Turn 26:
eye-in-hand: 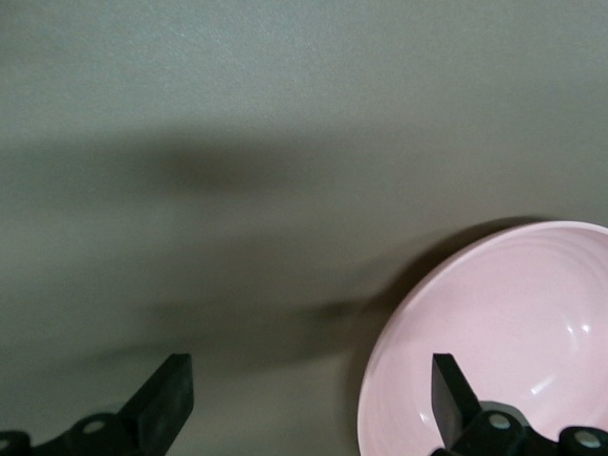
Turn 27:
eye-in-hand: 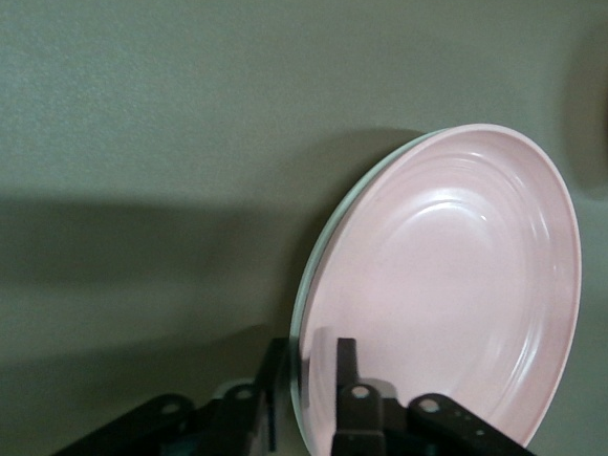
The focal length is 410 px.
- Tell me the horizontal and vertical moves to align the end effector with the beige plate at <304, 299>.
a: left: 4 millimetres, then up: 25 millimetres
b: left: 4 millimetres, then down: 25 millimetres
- a
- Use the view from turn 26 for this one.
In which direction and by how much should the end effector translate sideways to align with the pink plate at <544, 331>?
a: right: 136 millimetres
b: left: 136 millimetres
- a
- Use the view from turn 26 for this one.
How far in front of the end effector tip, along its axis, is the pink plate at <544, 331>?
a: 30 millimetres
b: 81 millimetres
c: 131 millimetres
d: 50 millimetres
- b
